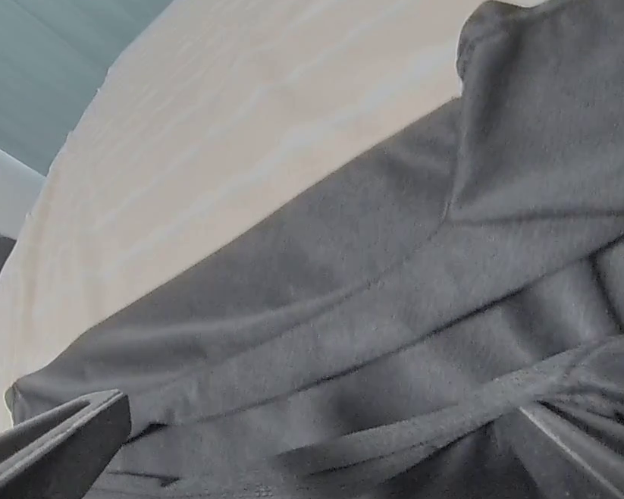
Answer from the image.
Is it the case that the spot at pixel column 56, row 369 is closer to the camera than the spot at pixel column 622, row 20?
Nope
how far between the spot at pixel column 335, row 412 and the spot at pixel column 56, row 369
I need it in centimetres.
26.4 cm
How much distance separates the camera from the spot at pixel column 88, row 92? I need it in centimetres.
166.1 cm
